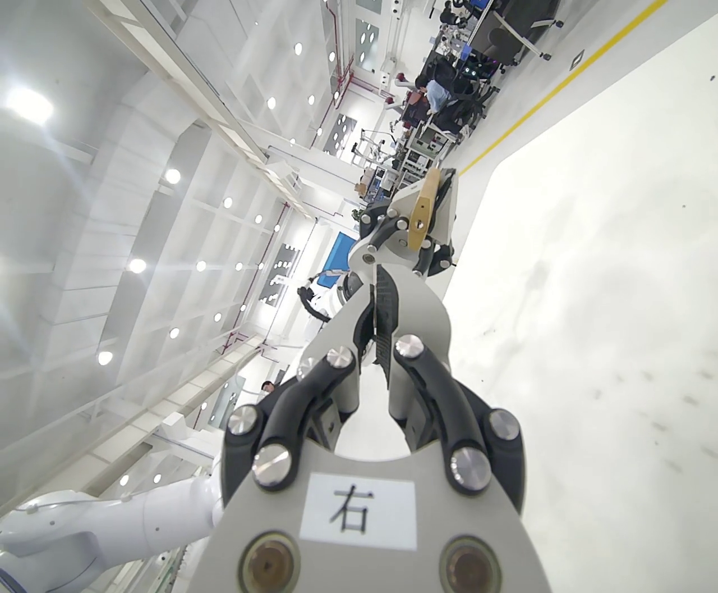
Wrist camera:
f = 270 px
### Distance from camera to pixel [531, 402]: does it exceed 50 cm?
No

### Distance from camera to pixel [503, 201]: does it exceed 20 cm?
Yes

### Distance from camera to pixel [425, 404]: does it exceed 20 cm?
No

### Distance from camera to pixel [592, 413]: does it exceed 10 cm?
Yes

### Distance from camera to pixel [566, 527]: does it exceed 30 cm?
No

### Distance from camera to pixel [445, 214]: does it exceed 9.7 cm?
Yes

